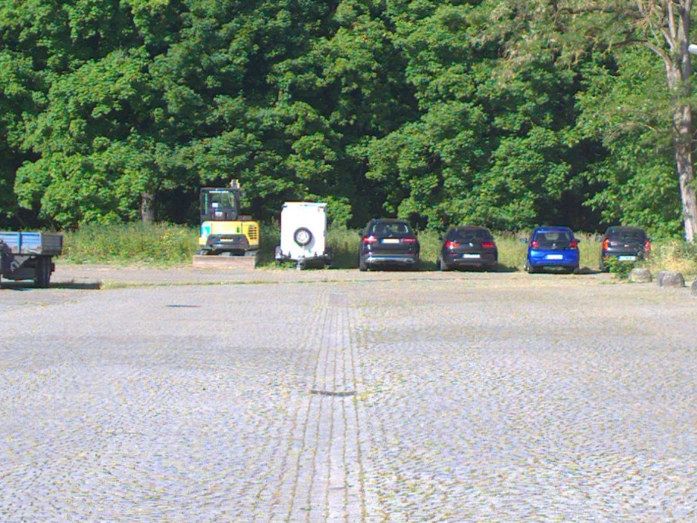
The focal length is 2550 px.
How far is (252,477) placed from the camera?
15.6m

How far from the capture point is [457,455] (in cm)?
1705

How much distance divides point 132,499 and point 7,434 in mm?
4293

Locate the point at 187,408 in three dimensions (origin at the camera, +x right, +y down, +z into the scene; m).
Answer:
(-1.33, 1.21, 21.09)

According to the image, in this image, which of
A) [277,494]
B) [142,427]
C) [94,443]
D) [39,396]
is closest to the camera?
[277,494]

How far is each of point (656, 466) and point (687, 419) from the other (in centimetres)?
379

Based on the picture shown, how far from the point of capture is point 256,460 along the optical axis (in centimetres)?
1675

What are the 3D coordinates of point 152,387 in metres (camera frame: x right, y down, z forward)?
(-1.84, 1.19, 24.03)

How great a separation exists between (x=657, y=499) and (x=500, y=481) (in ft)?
4.72

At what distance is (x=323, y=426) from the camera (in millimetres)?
19942

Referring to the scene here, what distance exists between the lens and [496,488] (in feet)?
48.2

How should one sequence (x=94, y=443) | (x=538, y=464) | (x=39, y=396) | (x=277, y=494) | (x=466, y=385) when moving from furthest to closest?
(x=466, y=385)
(x=39, y=396)
(x=94, y=443)
(x=538, y=464)
(x=277, y=494)

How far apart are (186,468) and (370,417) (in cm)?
508

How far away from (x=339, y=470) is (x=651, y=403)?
18.0ft

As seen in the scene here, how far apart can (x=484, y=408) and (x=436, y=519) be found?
8.01 meters

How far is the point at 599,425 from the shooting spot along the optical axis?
63.2 ft

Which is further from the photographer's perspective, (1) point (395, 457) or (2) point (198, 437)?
(2) point (198, 437)

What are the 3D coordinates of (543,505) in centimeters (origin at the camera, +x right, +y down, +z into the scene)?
(104, 130, 1360)

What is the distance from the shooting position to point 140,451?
56.2ft

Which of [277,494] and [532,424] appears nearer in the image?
[277,494]

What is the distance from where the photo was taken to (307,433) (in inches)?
752

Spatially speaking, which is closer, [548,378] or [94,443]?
[94,443]

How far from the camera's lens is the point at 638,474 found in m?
15.3
